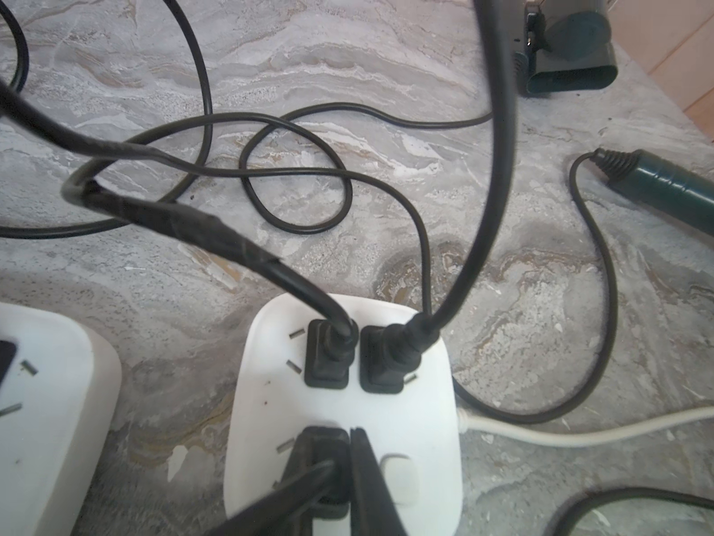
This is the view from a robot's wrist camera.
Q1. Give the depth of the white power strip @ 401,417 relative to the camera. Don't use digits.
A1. Twelve centimetres.

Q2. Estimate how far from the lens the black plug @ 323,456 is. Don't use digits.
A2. Nine centimetres.

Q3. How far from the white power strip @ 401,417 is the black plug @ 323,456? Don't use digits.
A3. Five centimetres.

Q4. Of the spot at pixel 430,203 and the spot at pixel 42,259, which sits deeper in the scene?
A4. The spot at pixel 430,203.

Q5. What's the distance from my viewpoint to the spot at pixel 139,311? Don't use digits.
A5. Fourteen centimetres.

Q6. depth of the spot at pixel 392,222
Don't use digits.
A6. Twenty-one centimetres.

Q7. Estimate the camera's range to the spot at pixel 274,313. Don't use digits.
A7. Thirteen centimetres.

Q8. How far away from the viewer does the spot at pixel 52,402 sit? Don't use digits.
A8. Ten centimetres.

